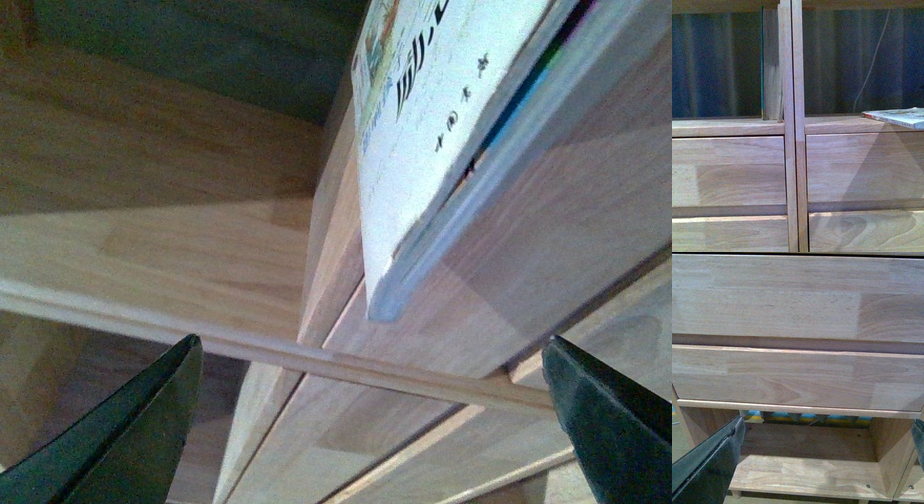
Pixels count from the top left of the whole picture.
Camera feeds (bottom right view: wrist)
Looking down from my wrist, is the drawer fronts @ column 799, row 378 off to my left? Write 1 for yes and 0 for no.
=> 1
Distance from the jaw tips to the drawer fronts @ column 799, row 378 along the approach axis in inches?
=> 11.4 inches.
